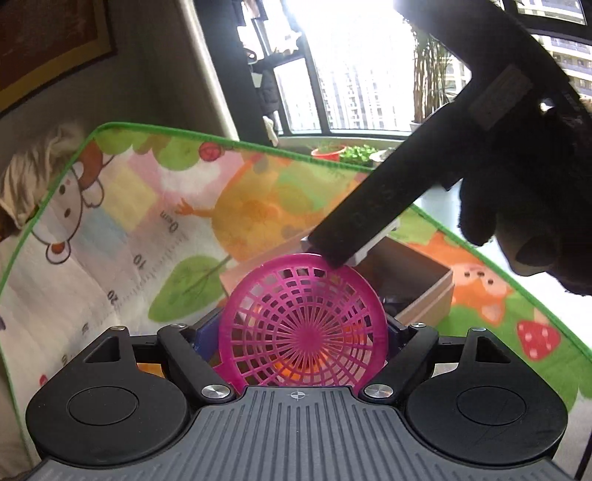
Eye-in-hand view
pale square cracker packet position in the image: Not in frame
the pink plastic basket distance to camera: 0.125 m
